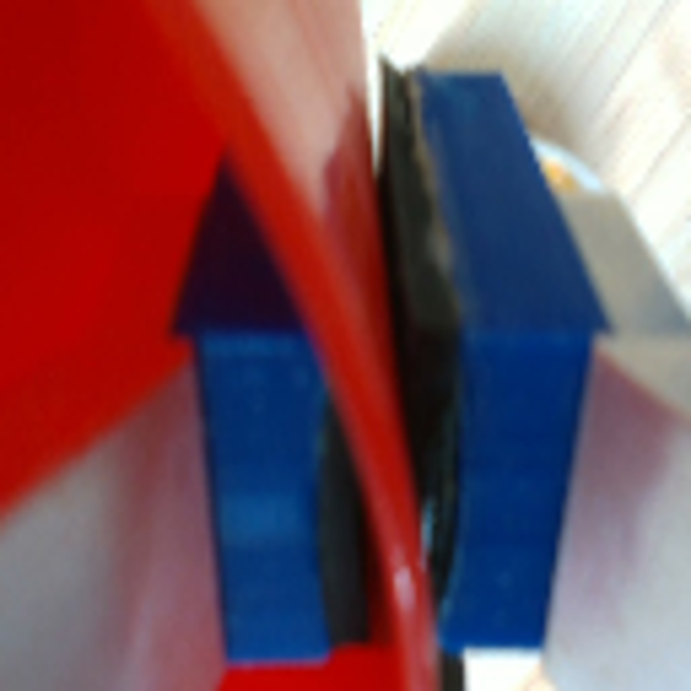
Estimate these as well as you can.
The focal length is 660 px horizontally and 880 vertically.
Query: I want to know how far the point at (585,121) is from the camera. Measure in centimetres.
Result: The z-distance from the camera to the point at (585,121) is 33.2 cm.
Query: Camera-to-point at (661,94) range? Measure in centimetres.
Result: From the lens, the point at (661,94) is about 32.5 cm away.
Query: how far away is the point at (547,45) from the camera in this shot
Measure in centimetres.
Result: From where the picture was taken, the point at (547,45) is about 31.8 cm away.
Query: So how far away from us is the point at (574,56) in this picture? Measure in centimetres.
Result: The distance from the camera to the point at (574,56) is 32.0 cm.
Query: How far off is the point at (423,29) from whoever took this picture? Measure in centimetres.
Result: Relative to the camera, the point at (423,29) sits at a depth of 31.7 cm.
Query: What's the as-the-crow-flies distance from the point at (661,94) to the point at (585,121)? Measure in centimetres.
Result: Straight-line distance, the point at (661,94) to the point at (585,121): 3.6 cm.
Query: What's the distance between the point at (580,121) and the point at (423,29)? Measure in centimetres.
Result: A straight line from the point at (580,121) to the point at (423,29) would be 8.5 cm long.
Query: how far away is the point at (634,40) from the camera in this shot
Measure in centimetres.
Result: Relative to the camera, the point at (634,40) sits at a depth of 31.6 cm.
